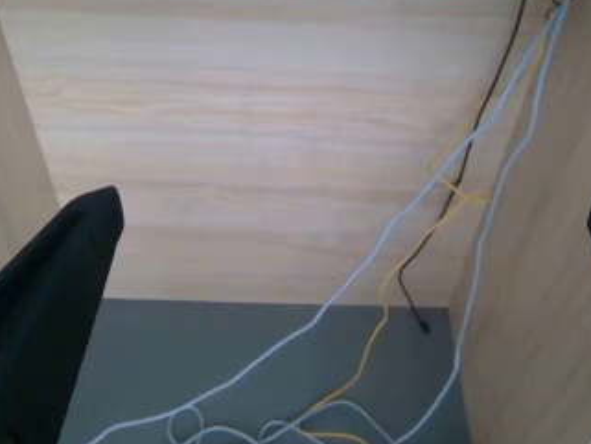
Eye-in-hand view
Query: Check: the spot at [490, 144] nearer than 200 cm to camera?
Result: Yes
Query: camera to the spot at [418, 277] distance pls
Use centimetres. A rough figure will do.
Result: Estimated at 117 cm.
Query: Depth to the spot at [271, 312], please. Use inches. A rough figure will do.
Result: I'd estimate 48 in.
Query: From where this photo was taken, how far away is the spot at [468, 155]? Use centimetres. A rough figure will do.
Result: That's 96 cm.
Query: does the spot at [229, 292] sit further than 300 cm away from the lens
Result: No
